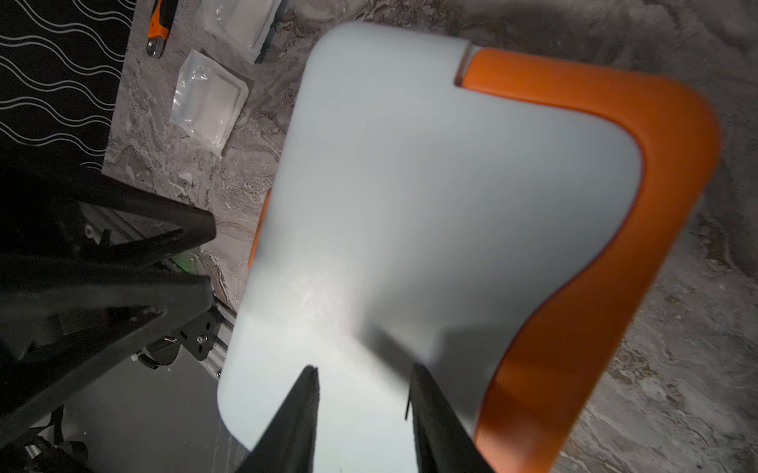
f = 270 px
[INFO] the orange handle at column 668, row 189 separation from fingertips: 10.9 centimetres
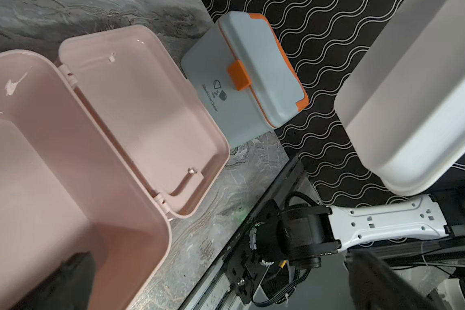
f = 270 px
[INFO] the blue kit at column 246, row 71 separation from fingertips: 40.0 centimetres
